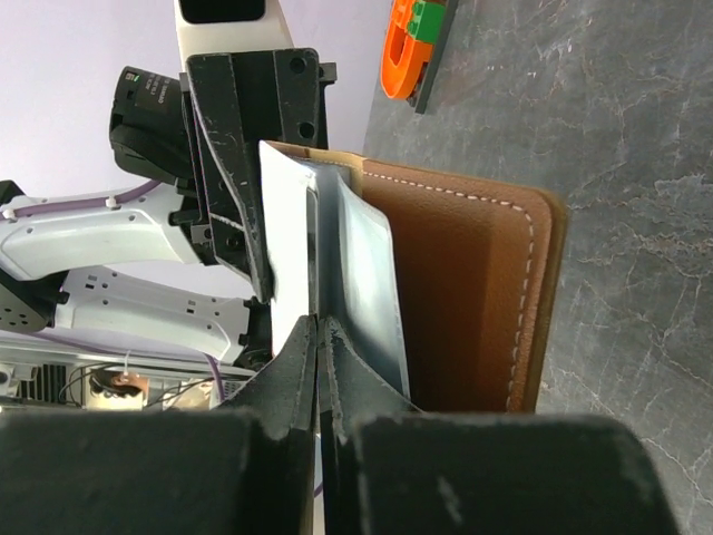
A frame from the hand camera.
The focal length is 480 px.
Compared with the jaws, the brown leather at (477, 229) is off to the right.
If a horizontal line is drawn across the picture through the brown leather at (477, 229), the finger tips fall below it.
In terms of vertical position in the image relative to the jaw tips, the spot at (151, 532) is further down.
